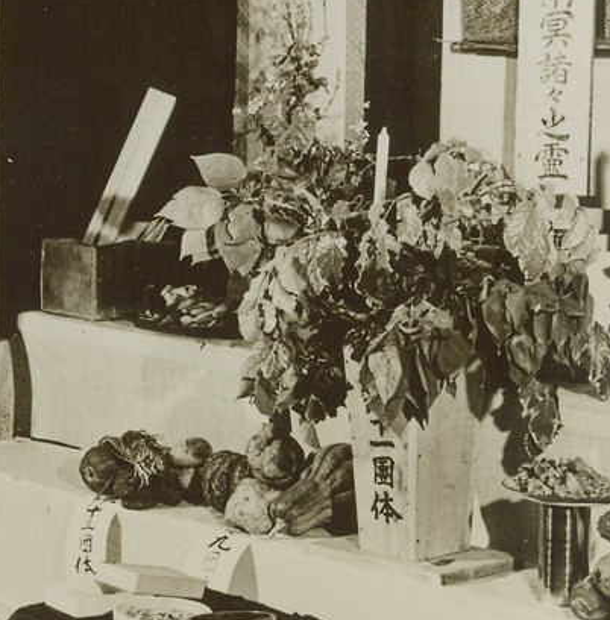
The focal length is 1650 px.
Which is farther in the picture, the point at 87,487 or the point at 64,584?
the point at 87,487

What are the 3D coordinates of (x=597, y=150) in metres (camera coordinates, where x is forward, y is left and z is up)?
(4.49, -0.78, 0.43)

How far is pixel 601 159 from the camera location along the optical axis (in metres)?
4.49

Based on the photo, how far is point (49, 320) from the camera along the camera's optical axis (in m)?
5.09

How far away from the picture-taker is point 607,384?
404 centimetres

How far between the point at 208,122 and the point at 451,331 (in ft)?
6.25

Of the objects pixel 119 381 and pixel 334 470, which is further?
pixel 119 381

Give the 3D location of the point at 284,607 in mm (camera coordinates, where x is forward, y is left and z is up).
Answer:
(3982, 50, -717)

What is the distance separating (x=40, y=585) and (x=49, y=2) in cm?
181

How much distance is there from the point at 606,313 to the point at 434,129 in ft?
2.90

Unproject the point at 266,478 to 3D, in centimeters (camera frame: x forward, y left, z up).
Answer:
(415, 10, -42)

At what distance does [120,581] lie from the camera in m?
3.69

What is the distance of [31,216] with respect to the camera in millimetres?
5230

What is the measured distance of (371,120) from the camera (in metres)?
4.94

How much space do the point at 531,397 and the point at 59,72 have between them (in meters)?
2.09

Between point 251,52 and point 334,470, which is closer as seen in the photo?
point 334,470

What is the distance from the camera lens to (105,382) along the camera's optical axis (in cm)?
495

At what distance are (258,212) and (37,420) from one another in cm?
153

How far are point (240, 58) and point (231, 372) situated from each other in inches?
45.8

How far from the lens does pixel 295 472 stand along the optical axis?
4152mm

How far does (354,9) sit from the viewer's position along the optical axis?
492 cm
